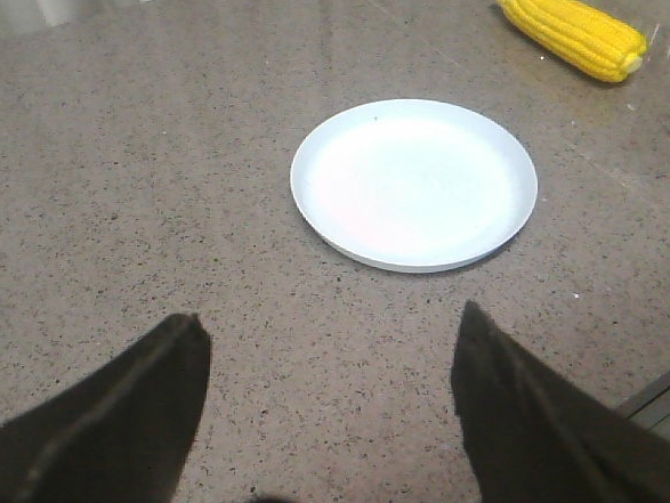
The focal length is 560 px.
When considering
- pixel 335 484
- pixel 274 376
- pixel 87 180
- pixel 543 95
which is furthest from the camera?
pixel 543 95

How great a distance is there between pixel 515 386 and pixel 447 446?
235 millimetres

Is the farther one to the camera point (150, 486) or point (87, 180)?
point (87, 180)

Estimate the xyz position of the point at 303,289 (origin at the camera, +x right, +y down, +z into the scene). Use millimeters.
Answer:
(-22, 25, 377)

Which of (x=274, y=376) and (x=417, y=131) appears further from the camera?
(x=417, y=131)

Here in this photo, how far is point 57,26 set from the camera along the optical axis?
0.621 m

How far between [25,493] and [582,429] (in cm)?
6.8

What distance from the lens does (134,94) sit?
1.740 feet

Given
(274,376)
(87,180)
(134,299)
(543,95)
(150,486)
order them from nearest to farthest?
(150,486), (274,376), (134,299), (87,180), (543,95)

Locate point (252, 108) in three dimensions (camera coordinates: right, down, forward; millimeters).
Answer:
(-76, -131, 509)

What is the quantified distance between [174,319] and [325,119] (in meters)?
0.413

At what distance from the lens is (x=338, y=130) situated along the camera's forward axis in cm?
46.4

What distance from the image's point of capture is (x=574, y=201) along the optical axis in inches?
16.65

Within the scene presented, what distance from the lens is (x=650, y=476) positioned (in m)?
0.067

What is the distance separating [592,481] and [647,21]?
657 mm

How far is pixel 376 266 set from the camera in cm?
37.5

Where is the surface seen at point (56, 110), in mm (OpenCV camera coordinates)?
(-259, -132, 518)

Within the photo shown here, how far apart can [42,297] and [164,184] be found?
12.4cm

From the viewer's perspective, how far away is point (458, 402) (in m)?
0.115

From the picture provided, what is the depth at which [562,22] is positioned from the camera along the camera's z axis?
526 millimetres

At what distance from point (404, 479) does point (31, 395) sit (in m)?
0.221

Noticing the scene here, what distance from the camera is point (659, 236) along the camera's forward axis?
1.308 feet

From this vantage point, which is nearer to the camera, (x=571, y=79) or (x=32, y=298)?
(x=32, y=298)
